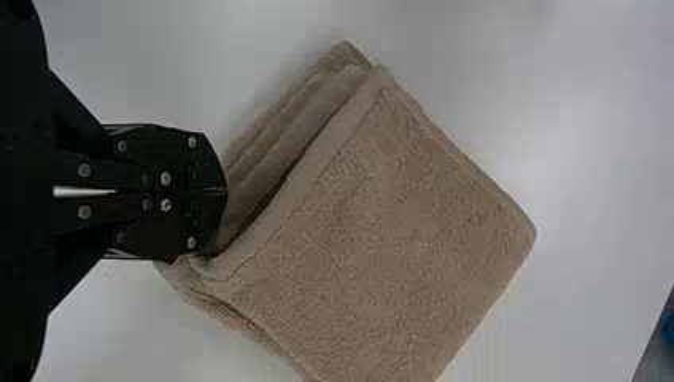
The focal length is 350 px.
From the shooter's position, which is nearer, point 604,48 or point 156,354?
point 156,354

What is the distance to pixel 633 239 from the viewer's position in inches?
13.13

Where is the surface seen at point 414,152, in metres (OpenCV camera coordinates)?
(0.051, -0.027, 0.246)

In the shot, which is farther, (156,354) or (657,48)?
(657,48)

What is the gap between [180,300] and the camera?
9.14 inches

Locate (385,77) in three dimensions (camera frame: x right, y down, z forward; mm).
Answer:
(29, -76, 232)

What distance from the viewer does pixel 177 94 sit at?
0.757ft

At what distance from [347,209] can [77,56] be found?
19.7cm

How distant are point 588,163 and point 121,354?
412mm

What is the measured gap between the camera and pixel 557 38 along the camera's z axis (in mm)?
320

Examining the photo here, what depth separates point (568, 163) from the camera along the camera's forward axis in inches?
12.50

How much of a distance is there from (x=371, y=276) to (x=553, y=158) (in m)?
0.208

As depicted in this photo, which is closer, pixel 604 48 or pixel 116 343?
pixel 116 343

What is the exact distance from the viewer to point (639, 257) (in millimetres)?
334

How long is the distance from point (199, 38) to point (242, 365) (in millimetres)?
230

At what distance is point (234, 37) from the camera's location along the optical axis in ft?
0.795

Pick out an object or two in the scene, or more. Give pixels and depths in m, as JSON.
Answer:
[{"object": "towel", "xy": [382, 231], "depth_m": 0.244}]

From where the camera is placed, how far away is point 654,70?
13.85 inches
